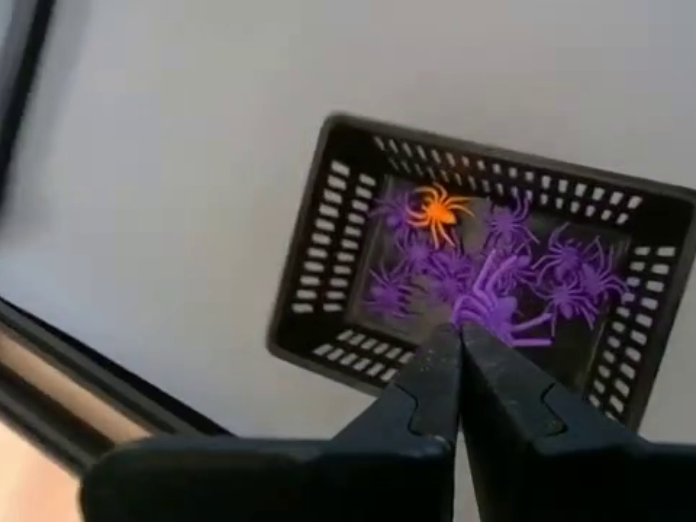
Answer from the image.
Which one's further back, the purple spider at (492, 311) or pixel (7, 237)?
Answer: Pixel (7, 237) is the more distant one.
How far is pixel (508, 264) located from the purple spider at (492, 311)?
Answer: Around 0.02 m, point to point.
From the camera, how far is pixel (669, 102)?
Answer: It's roughly 0.20 m from the lens.
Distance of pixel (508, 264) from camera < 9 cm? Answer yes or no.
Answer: no
